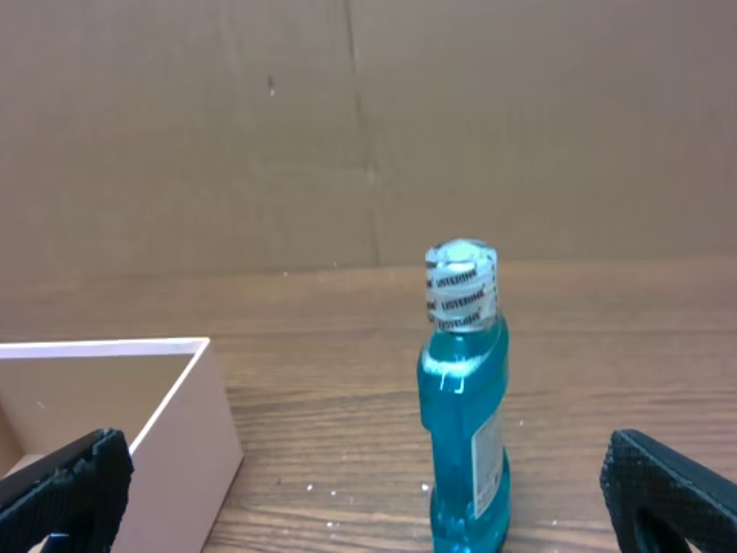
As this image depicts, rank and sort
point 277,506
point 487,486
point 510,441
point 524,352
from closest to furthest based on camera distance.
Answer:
point 487,486
point 277,506
point 510,441
point 524,352

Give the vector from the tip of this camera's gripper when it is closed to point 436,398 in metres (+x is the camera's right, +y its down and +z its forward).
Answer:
(0.031, 0.017, 0.117)

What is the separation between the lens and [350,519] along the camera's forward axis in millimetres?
304

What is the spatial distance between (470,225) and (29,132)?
1.885 ft

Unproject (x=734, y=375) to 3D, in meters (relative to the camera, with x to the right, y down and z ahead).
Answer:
(0.280, 0.076, 0.382)

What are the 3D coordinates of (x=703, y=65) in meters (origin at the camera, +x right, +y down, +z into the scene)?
(0.331, -0.209, 0.493)

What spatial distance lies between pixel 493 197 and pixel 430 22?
7.92 inches

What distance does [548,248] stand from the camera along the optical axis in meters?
0.60

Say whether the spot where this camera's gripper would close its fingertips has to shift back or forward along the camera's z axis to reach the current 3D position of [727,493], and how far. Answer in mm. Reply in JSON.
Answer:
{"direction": "back", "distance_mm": 28}

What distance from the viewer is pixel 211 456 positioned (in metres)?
0.31

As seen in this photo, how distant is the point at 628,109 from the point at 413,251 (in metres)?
0.28

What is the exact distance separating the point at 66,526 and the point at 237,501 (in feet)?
0.90

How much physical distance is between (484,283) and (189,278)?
1.817ft

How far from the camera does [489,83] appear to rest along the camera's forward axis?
20.81 inches

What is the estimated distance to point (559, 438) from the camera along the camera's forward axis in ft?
1.13

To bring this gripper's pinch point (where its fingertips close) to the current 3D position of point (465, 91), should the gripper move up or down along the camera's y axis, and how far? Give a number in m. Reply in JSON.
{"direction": "up", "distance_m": 0.233}

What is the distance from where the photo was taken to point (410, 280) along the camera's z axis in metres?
0.60

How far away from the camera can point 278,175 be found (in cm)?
60.9

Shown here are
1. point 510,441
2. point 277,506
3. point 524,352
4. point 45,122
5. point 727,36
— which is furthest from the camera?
point 45,122

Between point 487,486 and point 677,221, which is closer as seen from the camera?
point 487,486

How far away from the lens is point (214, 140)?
600mm

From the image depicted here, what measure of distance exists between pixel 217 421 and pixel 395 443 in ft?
0.41

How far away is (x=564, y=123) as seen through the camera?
535 mm

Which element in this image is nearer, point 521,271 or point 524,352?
point 524,352

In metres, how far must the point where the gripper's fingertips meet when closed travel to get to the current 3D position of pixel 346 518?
0.24

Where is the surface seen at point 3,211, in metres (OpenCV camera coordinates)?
(-0.517, -0.093, 0.691)

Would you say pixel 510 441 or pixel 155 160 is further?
pixel 155 160
